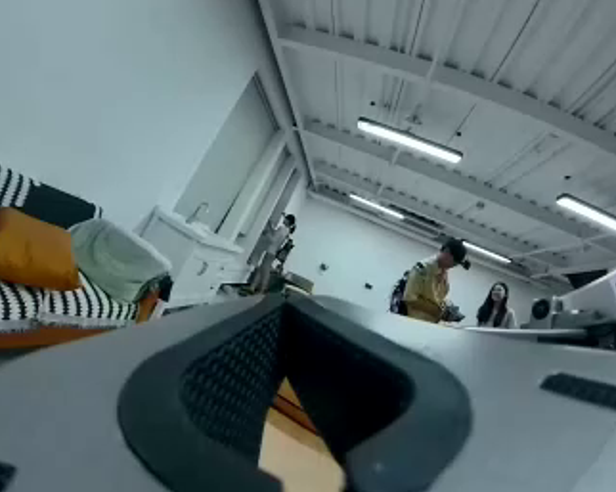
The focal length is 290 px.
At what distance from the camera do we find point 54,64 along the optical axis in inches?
33.65

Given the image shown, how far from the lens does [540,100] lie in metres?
1.822

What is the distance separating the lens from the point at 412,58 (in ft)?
6.378

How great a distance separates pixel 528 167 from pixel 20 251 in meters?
4.119

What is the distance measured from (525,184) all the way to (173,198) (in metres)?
3.993

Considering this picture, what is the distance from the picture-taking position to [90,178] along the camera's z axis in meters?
1.409

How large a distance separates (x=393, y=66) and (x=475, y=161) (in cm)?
190.4

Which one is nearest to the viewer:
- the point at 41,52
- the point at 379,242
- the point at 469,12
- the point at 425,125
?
the point at 41,52

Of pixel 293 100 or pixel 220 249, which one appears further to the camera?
pixel 293 100

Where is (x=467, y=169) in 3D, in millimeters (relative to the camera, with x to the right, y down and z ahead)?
(2103, -890, 3466)

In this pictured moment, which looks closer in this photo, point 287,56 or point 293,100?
point 287,56

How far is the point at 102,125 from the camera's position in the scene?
129.8 cm

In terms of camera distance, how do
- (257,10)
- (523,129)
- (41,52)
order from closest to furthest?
(41,52) → (257,10) → (523,129)

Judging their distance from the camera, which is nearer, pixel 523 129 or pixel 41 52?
pixel 41 52

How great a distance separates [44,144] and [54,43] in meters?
0.505

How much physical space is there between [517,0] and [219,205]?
11.573 ft

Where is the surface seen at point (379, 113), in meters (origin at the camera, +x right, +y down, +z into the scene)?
(0.870, -1.493, 3.080)

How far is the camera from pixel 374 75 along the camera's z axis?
8.028ft

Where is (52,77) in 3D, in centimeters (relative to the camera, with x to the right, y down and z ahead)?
(-119.7, -69.5, 88.4)

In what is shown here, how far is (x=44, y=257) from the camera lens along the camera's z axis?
799 millimetres

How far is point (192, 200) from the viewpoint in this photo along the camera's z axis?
285.7cm

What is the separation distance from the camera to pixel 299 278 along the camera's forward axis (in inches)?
214.87

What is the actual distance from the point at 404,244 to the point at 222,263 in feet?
13.390
